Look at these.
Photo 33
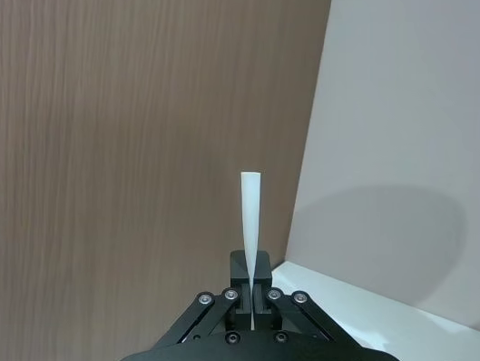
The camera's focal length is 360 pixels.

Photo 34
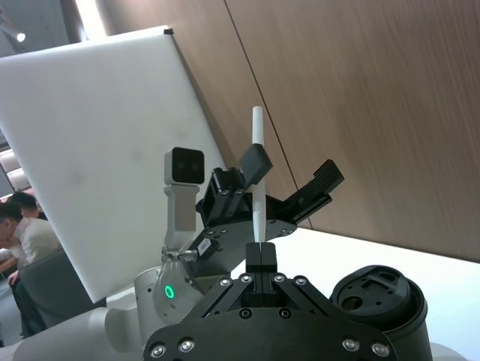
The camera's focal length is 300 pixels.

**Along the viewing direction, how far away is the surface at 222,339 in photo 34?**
I'd estimate 10.3 centimetres.

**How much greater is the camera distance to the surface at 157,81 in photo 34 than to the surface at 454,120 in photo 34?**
Something like 51.2 centimetres.

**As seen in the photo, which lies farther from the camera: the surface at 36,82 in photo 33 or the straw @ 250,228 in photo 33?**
The surface at 36,82 in photo 33, it's more distant.

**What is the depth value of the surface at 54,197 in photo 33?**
Maybe 29.2 centimetres.

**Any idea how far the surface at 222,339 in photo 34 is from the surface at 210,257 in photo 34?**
Close to 13.9 centimetres.

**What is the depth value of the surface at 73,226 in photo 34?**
Roughly 76.0 centimetres from the viewpoint.

